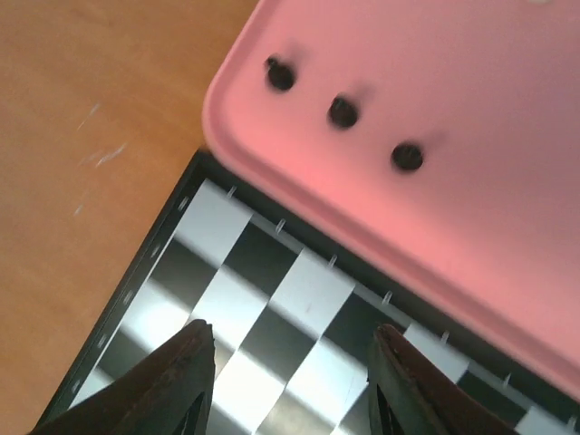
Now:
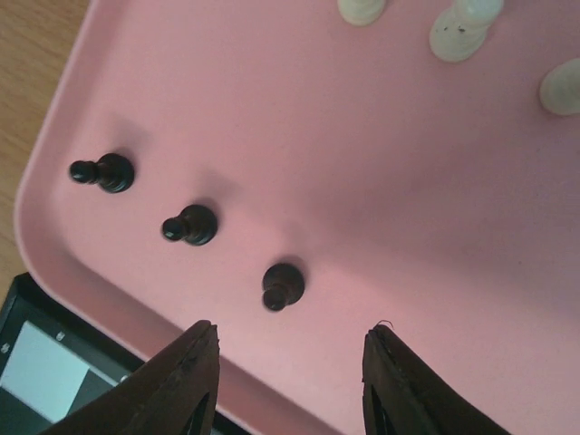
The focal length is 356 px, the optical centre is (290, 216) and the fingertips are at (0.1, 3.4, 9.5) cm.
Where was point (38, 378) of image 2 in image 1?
[207, 226]
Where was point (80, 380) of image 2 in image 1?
[241, 228]
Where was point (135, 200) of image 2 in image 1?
[293, 97]
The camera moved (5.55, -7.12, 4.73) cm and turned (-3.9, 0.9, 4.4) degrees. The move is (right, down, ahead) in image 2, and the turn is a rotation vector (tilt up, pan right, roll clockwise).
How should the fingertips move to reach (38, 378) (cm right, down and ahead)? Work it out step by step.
In image 1: (207, 226)
Lens distortion: small
With the camera's turn undone = (207, 226) rotated by (3.9, -0.9, -4.4) degrees = (201, 208)
Parallax in y = 208 − 378 = -170 px
Pixels from centre = 208 − 216 = -8 px
Depth = (focal length × move down − pixels from centre × move ahead) ÷ parallax = (356 × (-7.12) − (-8) × 4.73) ÷ (-170) = (-2534.72 − (-37.84)) ÷ (-170) = -2496.88 ÷ (-170) = 14.7 cm
Right of the camera ≈ -10.6 cm
Down from the camera ≈ 6.7 cm
Offset = (right, down, depth) − fingertips = (-10.6, 6.7, 14.7) − (0.1, 3.4, 9.5) = (-10.7, 3.3, 5.2) cm
Is that point where the fingertips would close? no
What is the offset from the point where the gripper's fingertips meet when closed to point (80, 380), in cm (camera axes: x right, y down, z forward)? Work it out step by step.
In image 1: (241, 228)
Lens distortion: small
With the camera's turn undone = (241, 228) rotated by (3.9, -0.9, -4.4) degrees = (235, 208)
Parallax in y = 208 − 380 = -172 px
Pixels from centre = 208 − 216 = -8 px
Depth = (focal length × move down − pixels from centre × move ahead) ÷ parallax = (356 × (-7.12) − (-8) × 4.73) ÷ (-172) = (-2534.72 − (-37.84)) ÷ (-172) = -2496.88 ÷ (-172) = 14.5 cm
Right of the camera = (x − centre x) × depth ÷ focal length = (80 − 290) × 14.5 ÷ 356 = -8.6 cm
Down from the camera = (y − centre y) × depth ÷ focal length = (380 − 216) × 14.5 ÷ 356 = 6.7 cm
Offset = (right, down, depth) − fingertips = (-8.6, 6.7, 14.5) − (0.1, 3.4, 9.5) = (-8.7, 3.3, 5.0) cm
Is that point where the fingertips would close? no
